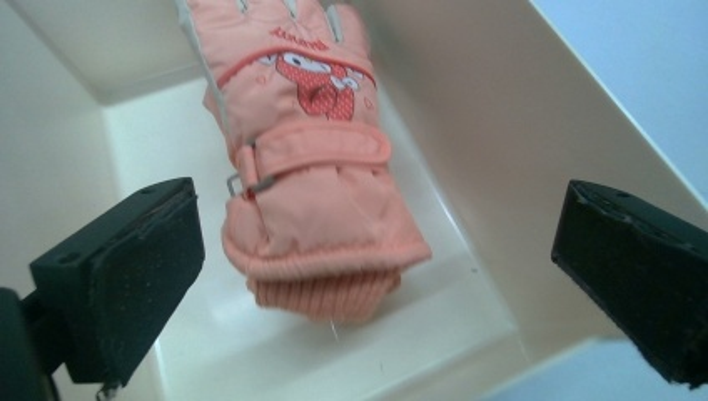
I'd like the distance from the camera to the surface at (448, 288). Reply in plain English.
Close to 22.9 centimetres.
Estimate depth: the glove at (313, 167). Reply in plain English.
Roughly 15.7 centimetres from the viewpoint.
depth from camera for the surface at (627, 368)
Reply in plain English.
21.8 centimetres.
